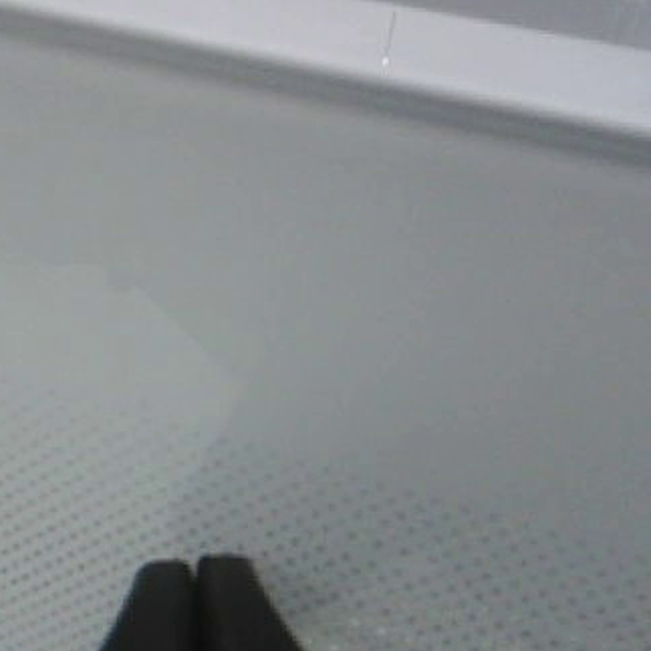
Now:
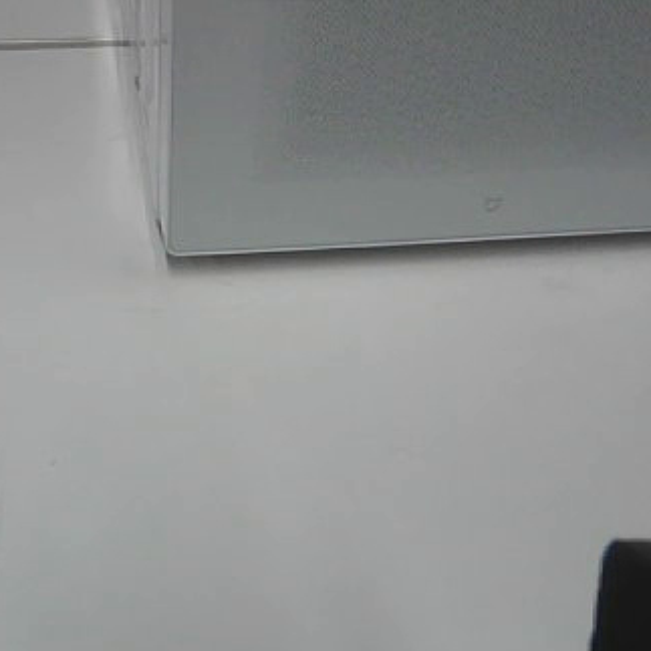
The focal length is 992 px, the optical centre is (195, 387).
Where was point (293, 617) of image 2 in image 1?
out of view
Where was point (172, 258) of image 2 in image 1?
out of view
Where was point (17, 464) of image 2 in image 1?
out of view
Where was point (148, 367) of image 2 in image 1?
out of view
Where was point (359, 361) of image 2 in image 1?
out of view
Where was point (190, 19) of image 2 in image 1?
out of view
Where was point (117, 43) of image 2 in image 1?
out of view
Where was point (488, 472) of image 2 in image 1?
out of view
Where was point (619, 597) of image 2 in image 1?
on the gripper
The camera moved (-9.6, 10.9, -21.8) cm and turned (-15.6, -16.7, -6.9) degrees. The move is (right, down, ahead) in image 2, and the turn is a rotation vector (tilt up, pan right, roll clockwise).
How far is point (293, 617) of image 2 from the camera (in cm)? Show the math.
Same point in image 1: out of view, so can't triangulate
Depth: about 40.1 cm
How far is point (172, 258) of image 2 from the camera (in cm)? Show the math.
Same point in image 1: out of view, so can't triangulate
Depth: about 55.1 cm
